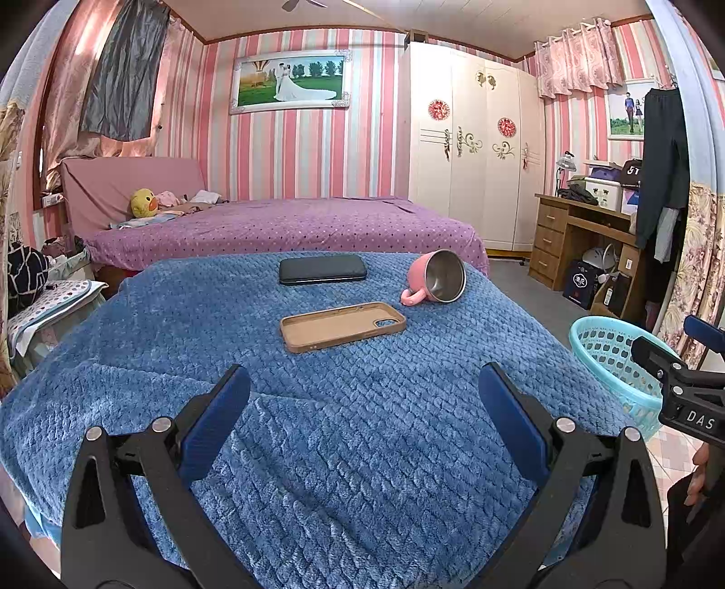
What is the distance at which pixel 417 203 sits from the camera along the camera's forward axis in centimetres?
244.1

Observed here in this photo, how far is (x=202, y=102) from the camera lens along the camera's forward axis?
91.19 inches

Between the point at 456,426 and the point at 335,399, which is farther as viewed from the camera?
the point at 335,399

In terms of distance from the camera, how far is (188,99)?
2.125m

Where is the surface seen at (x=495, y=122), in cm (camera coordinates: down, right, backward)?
(-164.5, 131.9, -219.5)

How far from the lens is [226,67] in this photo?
7.174 feet

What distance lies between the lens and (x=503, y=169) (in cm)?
237.4

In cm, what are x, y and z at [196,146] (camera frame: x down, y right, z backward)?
(-164.6, -191.3, -252.0)

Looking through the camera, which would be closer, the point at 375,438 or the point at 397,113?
the point at 375,438

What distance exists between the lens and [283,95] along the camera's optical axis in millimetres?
2440

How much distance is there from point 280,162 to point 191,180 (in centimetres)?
100.5

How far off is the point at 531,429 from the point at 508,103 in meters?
3.176

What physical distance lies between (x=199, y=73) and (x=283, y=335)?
3647 millimetres

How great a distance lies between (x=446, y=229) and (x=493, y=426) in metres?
1.060

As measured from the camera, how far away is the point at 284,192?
2877 millimetres

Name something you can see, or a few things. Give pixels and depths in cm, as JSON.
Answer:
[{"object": "tan phone case", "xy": [342, 326], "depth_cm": 34.4}]

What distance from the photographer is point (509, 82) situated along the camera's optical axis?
2.028m

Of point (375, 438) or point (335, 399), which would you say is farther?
point (335, 399)
